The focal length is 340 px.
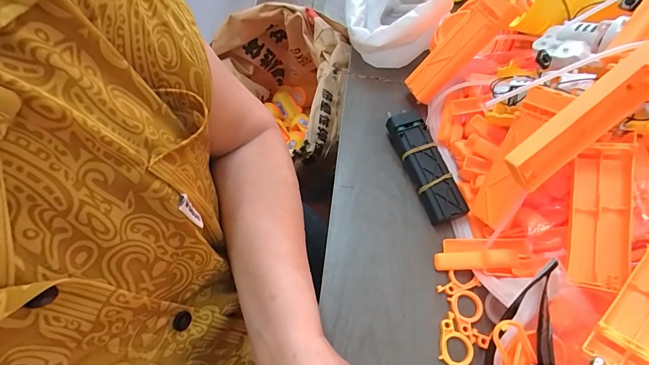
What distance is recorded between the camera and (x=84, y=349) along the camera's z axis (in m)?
0.17

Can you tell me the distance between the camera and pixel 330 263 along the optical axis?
0.29 m

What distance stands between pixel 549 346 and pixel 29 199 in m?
0.30

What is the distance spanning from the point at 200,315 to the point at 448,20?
1.159 feet

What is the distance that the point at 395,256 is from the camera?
29.9 centimetres

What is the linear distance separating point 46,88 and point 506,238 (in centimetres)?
30.3

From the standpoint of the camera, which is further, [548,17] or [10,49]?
[548,17]

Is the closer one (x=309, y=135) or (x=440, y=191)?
(x=440, y=191)

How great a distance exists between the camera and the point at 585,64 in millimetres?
237

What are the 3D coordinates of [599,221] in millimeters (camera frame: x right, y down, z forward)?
(185, 26, 232)

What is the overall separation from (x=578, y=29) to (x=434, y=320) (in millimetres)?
251

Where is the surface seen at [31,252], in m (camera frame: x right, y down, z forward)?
(-0.128, 0.031, 0.150)

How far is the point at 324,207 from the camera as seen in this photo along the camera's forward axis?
2.219 ft

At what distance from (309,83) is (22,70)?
827 mm

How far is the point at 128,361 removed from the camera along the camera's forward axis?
0.20m

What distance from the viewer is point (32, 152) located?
0.14 metres

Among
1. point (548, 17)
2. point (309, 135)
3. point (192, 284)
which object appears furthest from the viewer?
point (309, 135)

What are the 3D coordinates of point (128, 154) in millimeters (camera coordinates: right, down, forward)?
(-98, -14, 173)

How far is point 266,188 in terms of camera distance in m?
0.27

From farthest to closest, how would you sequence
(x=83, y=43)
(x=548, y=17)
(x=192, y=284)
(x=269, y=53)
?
(x=269, y=53) > (x=548, y=17) > (x=192, y=284) > (x=83, y=43)

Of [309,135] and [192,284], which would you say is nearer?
[192,284]

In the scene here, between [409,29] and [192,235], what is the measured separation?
26.8 cm

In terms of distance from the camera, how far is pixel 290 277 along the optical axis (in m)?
0.23
